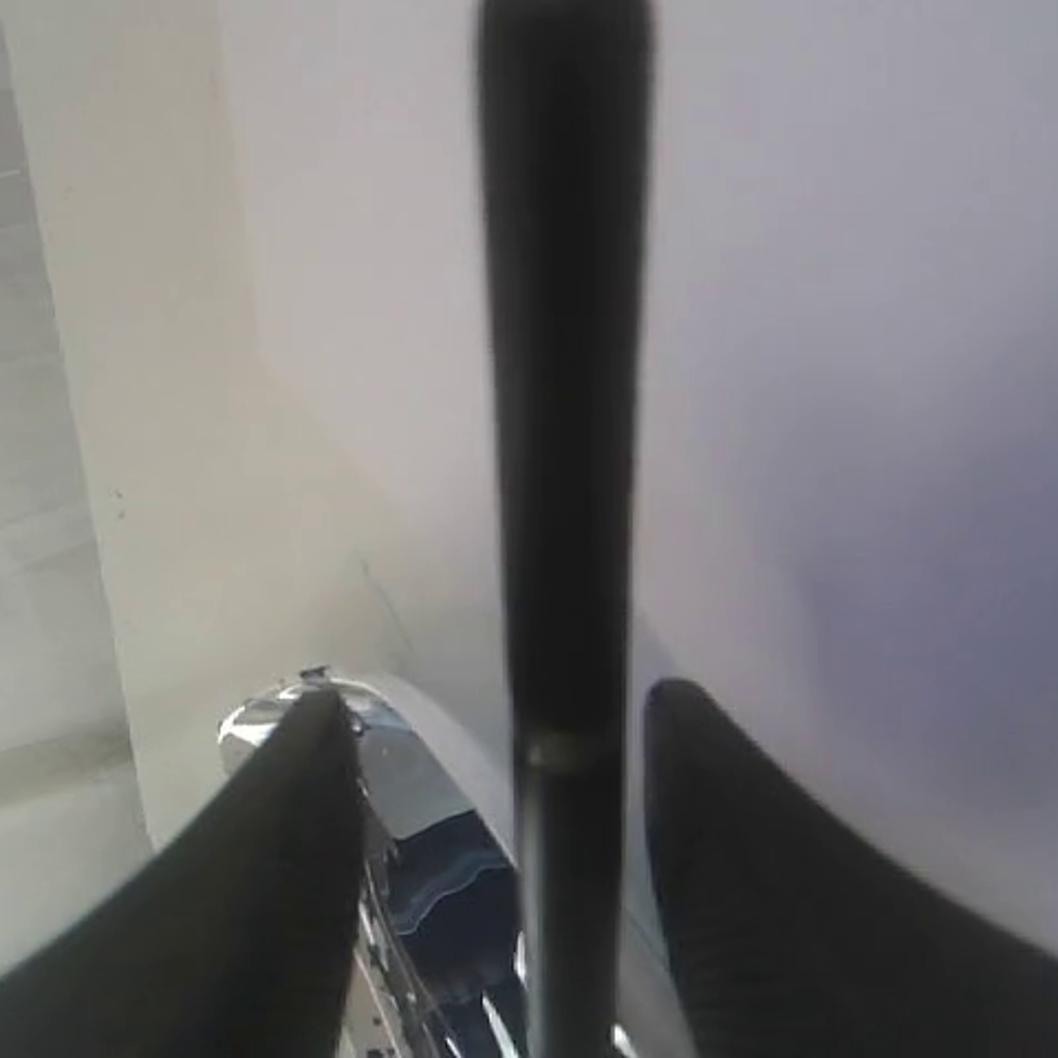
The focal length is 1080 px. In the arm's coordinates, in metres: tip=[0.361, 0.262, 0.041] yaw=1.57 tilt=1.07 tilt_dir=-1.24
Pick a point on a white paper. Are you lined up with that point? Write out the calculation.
White paper: pixel (876, 331)
Going straight down, the gripper lands at: (757, 662)
Offset right in the image ≈ 0.003 m
Offset up in the image ≈ 0.049 m
Image right, in the arm's axes = (cos(yaw), sin(yaw)) = (cos(1.57), sin(1.57)) = (0.001, 1.000)
Image up, in the arm's axes = (-sin(yaw), cos(yaw)) = (-1.000, 0.001)
Move = offset right × image right + offset up × image up = 0.003 × (0.001, 1.000) + 0.049 × (-1.000, 0.001) = (-0.049, 0.003) m
Target = tip + move = (0.361, 0.262) + (-0.049, 0.003) = (0.312, 0.265) m
Length of the move = √((-0.049)² + 0.003²) = 0.049 m
Lined up (within 0.02 m)? 0.049 ≥ 0.02, so no
